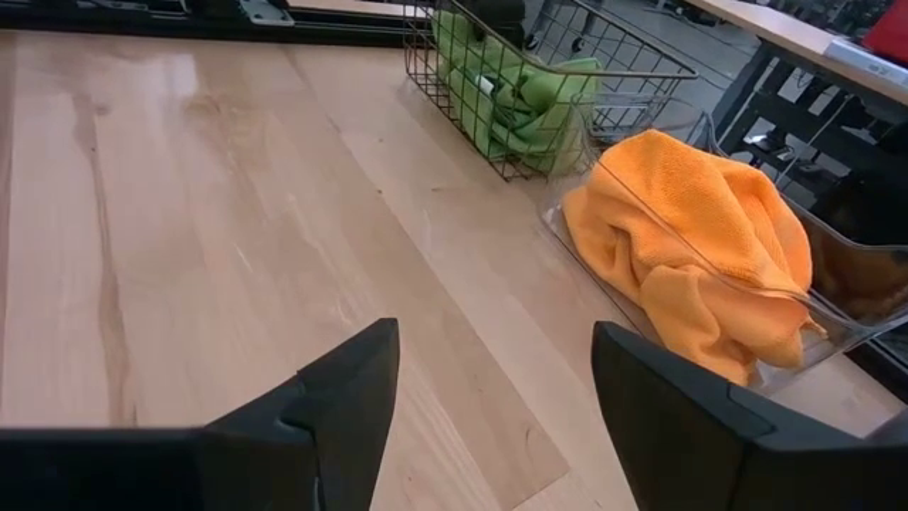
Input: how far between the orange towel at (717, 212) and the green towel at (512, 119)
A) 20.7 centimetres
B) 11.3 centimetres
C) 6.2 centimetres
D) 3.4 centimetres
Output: A
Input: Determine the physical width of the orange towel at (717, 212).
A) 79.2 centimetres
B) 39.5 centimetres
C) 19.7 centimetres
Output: C
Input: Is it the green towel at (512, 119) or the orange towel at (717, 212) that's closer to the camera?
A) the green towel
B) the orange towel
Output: B
